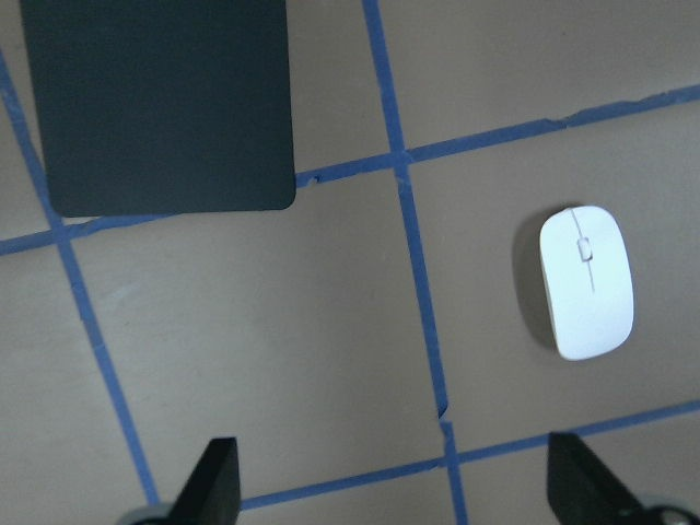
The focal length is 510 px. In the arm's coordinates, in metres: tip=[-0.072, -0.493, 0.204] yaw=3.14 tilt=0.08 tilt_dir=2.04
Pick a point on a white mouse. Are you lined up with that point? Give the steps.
White mouse: pixel (582, 245)
Going straight down, the gripper lands at: (358, 288)
Offset right in the image ~ 0.152 m
Offset up in the image ~ 0.030 m
Image right, in the arm's axes = (cos(yaw), sin(yaw)) = (cos(3.14), sin(3.14)) = (-1.000, 0.002)
Image up, in the arm's axes = (-sin(yaw), cos(yaw)) = (-0.002, -1.000)
Move = offset right * image right + offset up * image up = 0.152 * (-1.000, 0.002) + 0.030 * (-0.002, -1.000) = (-0.152, -0.030) m
New position = tip + move = (-0.072, -0.493) + (-0.152, -0.030) = (-0.224, -0.523) m
Length of the move = sqrt((-0.152)**2 + (-0.030)**2) = 0.155 m
Lined up (within 0.02 m)? 0.155 >= 0.02, so no
